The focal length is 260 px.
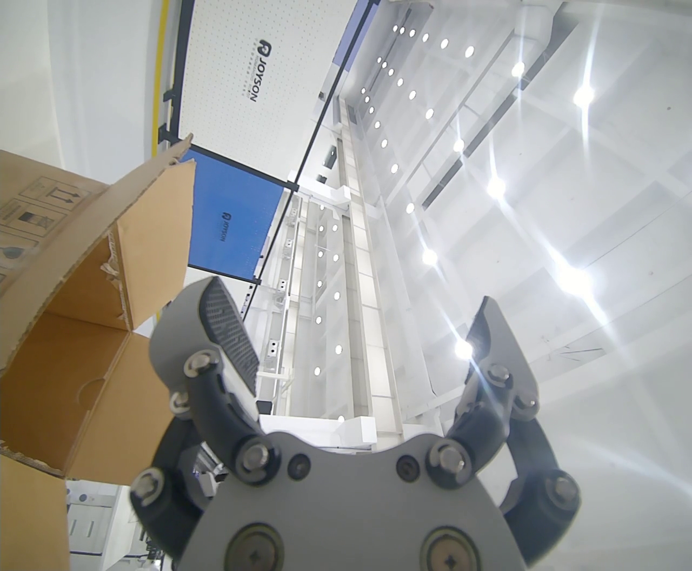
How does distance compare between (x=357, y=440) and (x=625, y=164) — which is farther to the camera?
(x=357, y=440)

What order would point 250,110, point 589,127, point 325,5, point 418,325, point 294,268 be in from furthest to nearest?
point 294,268
point 418,325
point 589,127
point 250,110
point 325,5

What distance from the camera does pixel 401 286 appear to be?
18.828 ft

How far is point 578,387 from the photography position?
9.921 ft

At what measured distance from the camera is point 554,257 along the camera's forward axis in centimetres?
353.7

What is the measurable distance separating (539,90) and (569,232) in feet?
7.684

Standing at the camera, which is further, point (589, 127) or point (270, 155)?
point (589, 127)

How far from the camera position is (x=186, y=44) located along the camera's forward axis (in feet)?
5.381

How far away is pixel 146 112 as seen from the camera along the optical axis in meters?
1.736

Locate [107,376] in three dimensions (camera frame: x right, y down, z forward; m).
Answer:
(-0.393, 0.145, 0.391)

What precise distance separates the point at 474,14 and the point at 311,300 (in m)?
7.740

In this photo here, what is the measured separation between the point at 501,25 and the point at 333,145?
5464mm

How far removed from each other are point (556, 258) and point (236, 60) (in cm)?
425.2

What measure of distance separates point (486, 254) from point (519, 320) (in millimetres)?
1230

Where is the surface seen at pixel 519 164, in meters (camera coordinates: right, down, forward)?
(2.708, -1.973, 4.114)

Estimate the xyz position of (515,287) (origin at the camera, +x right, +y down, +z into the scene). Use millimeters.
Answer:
(2533, 34, 3996)

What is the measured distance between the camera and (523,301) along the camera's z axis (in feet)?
12.758

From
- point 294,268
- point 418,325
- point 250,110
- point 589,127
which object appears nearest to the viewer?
point 250,110

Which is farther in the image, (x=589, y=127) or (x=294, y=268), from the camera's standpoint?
(x=294, y=268)

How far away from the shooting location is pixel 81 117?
3.760 feet

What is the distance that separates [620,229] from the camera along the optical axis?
2875mm

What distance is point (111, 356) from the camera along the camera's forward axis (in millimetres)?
408

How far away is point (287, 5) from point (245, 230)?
186.7 cm
